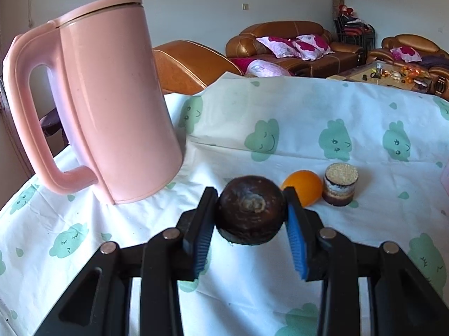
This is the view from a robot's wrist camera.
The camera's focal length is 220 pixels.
### How broad is the dark wrinkled round fruit at (252, 205)? Answer in centimetres.
3.4

### Compute the depth of the smooth pink plastic jug in camera coordinates. Answer in centimetres.
14.3

### Distance, the dark wrinkled round fruit at (252, 205) to the smooth pink plastic jug at (96, 51)? Answer in centimetres.
18.0

